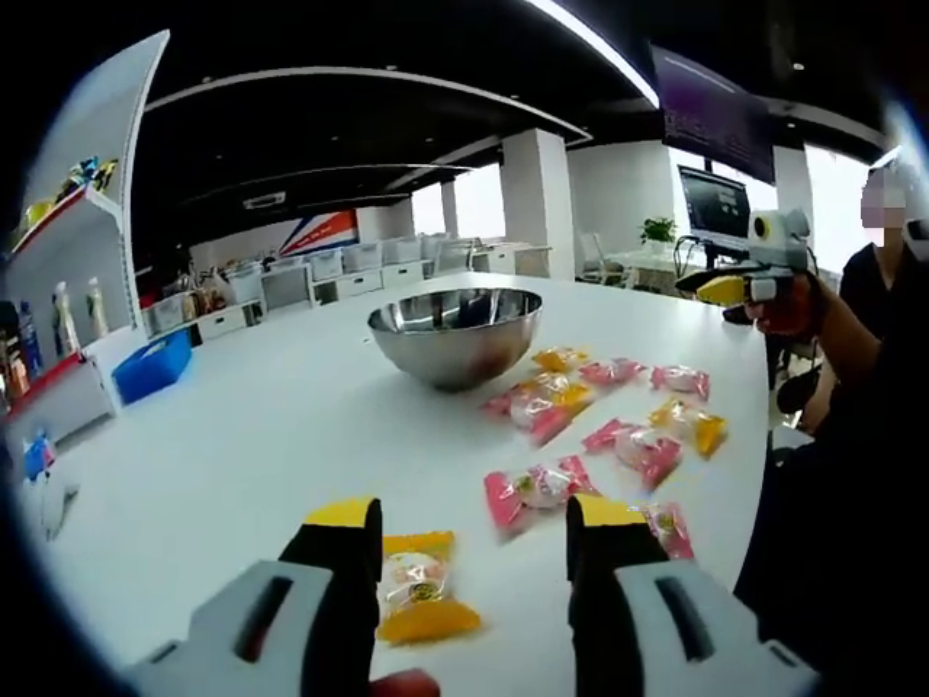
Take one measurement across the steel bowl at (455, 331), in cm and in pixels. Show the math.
Physical size ≈ 15.6 cm
Edges: (375, 339), (531, 339)
Size in pixels = 531 - 375 = 156 px
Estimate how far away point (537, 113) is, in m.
3.08
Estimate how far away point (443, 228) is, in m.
5.92
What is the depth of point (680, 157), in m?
3.00
